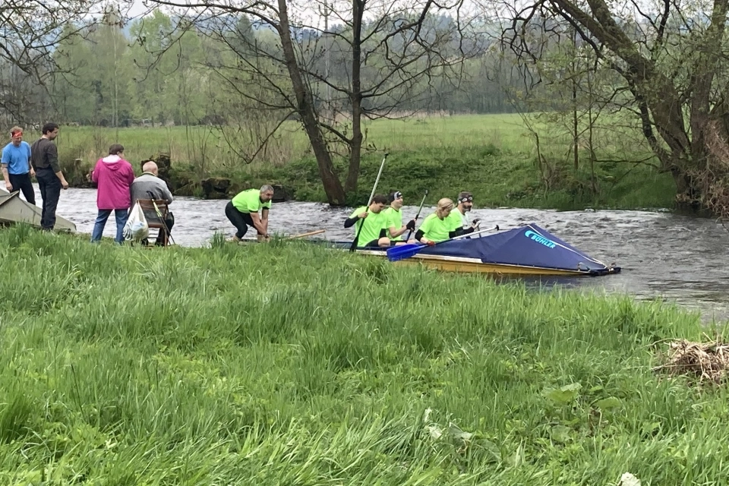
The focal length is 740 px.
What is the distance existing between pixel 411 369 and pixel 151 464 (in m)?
2.24

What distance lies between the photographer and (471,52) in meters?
19.2

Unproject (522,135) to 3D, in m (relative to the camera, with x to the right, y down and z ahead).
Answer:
(4.41, -2.99, 20.67)

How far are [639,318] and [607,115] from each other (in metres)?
12.8

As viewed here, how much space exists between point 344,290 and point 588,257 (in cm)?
549

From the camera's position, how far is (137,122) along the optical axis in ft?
232

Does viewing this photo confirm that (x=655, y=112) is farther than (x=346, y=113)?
No

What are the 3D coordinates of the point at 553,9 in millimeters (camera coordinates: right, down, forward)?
(4470, -5532, 17594)

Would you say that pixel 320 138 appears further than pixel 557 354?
Yes

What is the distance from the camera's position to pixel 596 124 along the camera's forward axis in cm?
1905

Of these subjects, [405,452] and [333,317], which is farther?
[333,317]

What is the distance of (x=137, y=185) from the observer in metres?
11.2

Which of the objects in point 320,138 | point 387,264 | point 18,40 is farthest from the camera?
point 320,138

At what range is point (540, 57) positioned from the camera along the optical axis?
59.2 feet

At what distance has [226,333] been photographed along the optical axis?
528cm

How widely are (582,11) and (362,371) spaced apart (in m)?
14.3

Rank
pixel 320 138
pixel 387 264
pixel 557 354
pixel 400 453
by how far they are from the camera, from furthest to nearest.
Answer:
pixel 320 138, pixel 387 264, pixel 557 354, pixel 400 453

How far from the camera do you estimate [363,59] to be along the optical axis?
66.5ft

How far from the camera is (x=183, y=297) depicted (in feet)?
19.4

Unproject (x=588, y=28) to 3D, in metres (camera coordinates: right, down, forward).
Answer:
(5.01, -4.81, 16.64)

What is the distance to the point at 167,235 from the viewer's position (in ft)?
37.8

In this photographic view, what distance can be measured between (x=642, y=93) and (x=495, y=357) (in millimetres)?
12534

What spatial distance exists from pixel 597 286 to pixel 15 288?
7.24 metres
